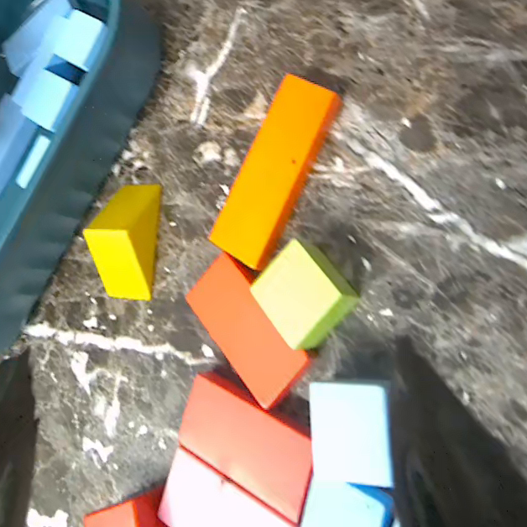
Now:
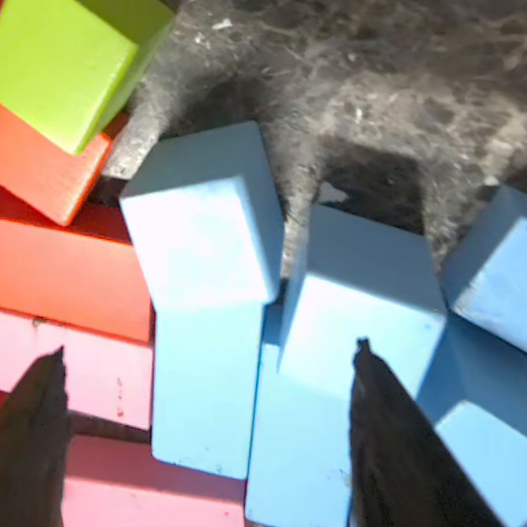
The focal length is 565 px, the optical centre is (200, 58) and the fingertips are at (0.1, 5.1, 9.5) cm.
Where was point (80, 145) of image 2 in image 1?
[296, 350]
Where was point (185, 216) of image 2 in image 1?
[352, 424]
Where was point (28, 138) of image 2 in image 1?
[270, 337]
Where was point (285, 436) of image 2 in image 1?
out of view
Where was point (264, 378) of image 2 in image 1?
out of view
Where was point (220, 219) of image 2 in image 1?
[372, 436]
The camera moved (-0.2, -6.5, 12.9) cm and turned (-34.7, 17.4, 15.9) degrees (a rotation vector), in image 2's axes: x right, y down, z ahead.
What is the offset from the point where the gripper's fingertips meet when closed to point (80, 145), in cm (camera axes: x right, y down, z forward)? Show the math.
In image 1: (296, 350)
Lens distortion: small, but non-square pixels can throw off triangulation
Depth ≈ 12.6 cm
Right of the camera = (x - centre x) · depth / focal length = (80 - 200) · 12.6 / 565 = -2.7 cm
Down from the camera = (y - centre y) · depth / focal length = (145 - 58) · 12.6 / 565 = 1.9 cm
Offset = (right, down, depth) - fingertips = (-2.7, 1.9, 12.6) - (0.1, 5.1, 9.5) = (-2.8, -3.2, 3.1) cm
Between the fingers? no
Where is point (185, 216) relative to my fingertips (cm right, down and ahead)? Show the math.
In image 1: (352, 424)
Lens distortion: small, but non-square pixels can throw off triangulation
Depth ≈ 12.5 cm
Right of the camera ≈ -0.3 cm
Down from the camera ≈ 3.2 cm
Offset = (right, down, depth) - fingertips = (-0.3, 3.2, 12.5) - (0.1, 5.1, 9.5) = (-0.4, -1.9, 3.0) cm
Between the fingers? no
